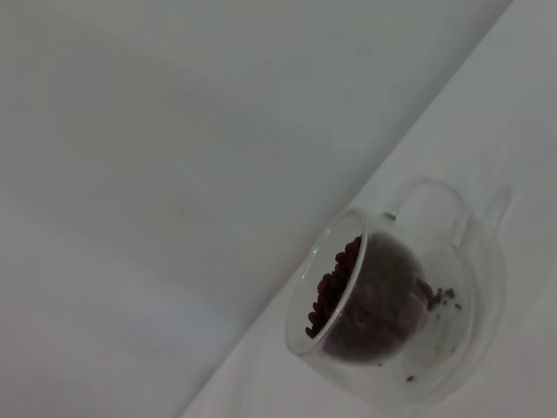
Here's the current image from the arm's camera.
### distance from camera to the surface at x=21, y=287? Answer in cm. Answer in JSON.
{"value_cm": 66.6}

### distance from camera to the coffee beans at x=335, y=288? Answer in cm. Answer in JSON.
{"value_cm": 29.7}

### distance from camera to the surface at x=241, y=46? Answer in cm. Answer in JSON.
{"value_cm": 47.4}

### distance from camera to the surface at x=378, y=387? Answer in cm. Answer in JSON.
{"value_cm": 31.2}

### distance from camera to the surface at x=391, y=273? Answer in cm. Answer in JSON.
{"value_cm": 26.0}

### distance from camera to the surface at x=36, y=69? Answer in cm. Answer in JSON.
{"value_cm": 50.1}

